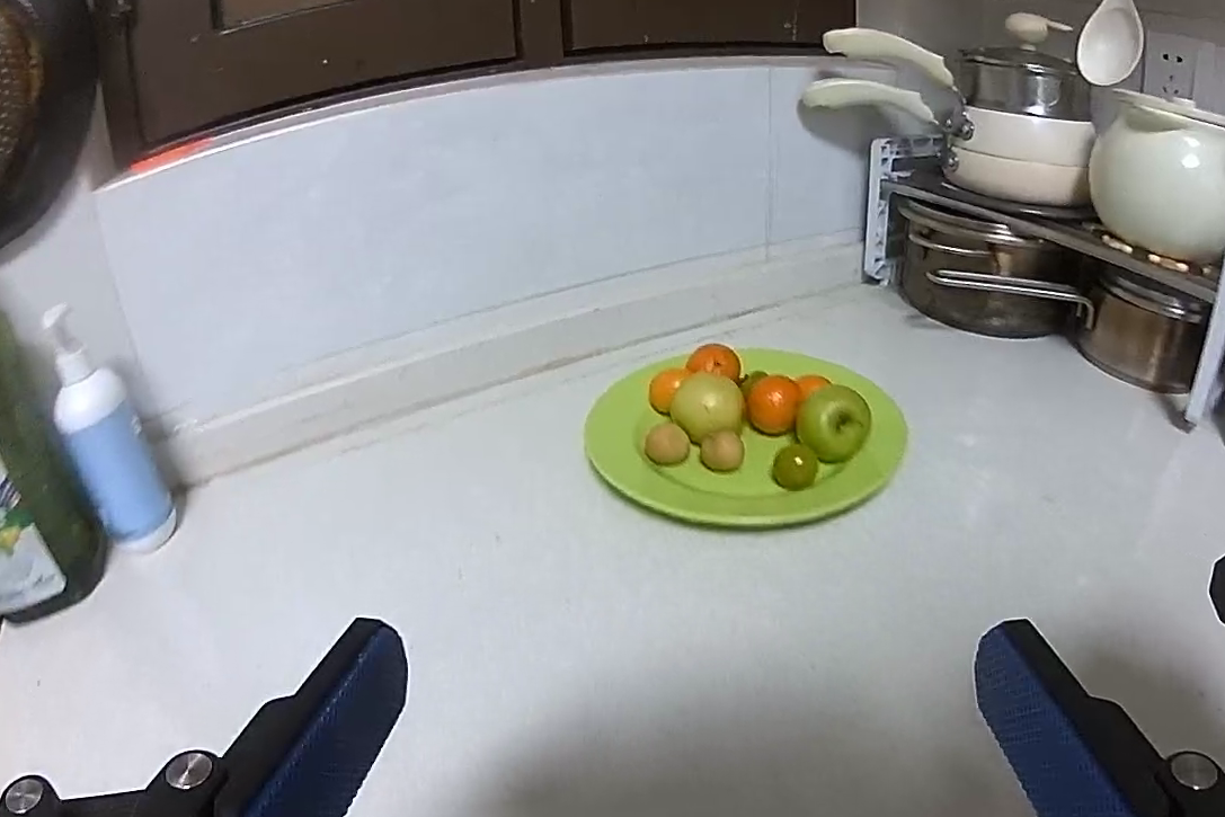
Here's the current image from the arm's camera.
- Assuming x increases rightward, does the green apple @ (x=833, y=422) have a smaller x-coordinate than the image's centre pixel?
1) yes 2) no
- 2)
- Which side of the frame, right or left, is free of the green apple?
1) right 2) left
- 2)
